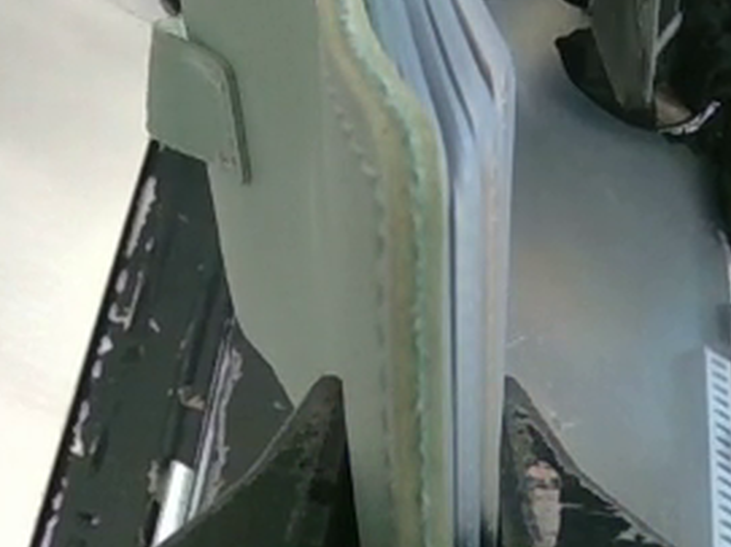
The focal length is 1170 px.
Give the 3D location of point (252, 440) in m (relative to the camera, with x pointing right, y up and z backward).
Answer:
(-0.052, -0.079, -0.558)

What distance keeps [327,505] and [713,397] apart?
804mm

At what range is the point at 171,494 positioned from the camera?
0.52 meters

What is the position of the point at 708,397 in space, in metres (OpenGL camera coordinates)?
(0.255, -0.092, -0.854)

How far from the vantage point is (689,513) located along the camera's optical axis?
0.79 metres

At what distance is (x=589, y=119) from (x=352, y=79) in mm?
801

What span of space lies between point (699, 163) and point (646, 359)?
0.24 metres

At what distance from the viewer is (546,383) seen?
0.73m

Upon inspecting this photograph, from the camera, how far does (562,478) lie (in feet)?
0.35

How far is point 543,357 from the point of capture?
73.9 centimetres

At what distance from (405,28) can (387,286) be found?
0.03 m

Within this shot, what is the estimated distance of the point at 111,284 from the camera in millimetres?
540

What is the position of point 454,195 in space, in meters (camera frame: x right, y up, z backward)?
(0.008, 0.007, -0.103)

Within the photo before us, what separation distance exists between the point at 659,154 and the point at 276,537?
2.894 feet

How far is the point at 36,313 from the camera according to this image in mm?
508

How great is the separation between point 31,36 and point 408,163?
0.50 metres

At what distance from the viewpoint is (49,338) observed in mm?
509

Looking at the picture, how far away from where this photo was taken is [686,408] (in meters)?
0.83
